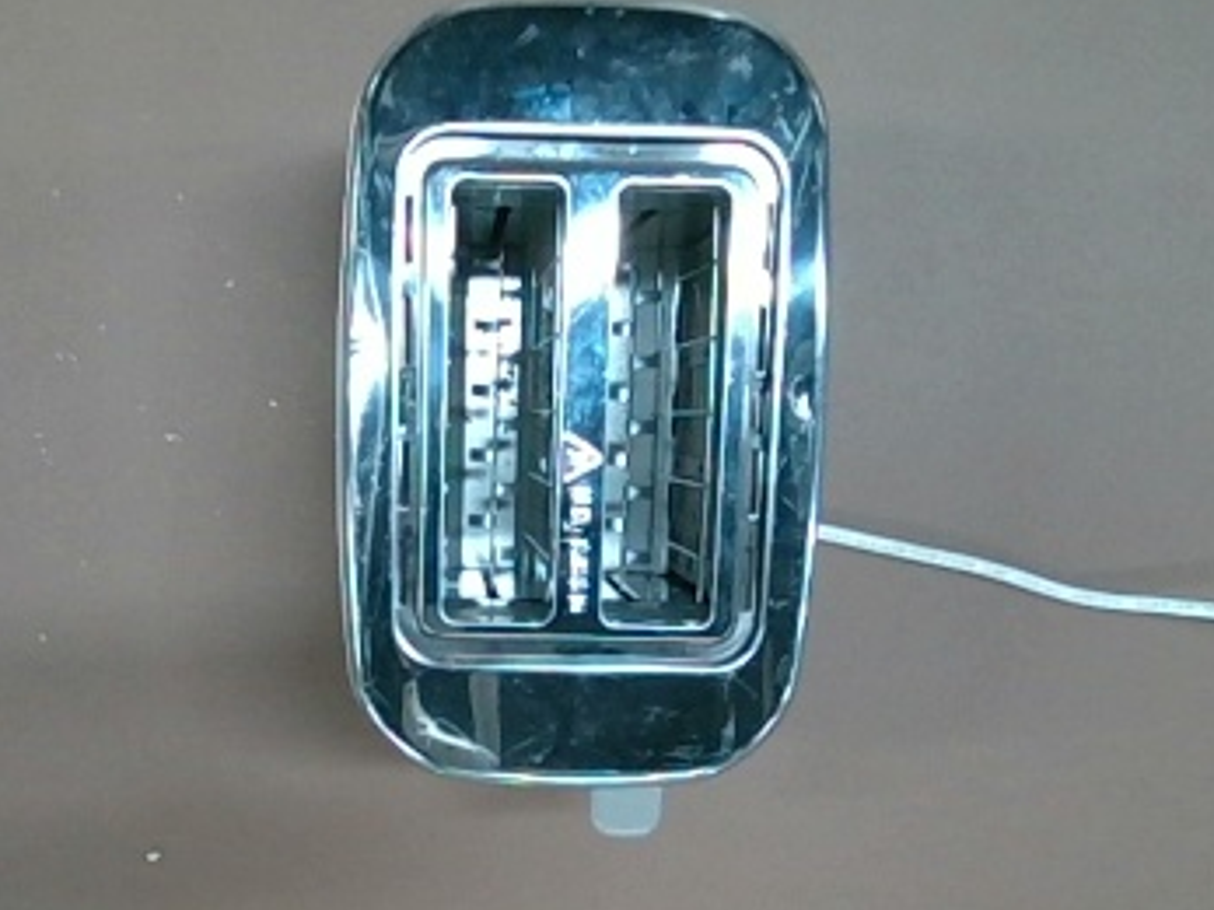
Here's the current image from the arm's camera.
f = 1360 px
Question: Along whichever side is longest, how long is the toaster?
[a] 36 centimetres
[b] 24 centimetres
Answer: b

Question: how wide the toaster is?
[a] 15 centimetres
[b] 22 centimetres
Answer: a

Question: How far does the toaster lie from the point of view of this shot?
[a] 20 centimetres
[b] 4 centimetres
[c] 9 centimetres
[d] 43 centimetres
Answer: d

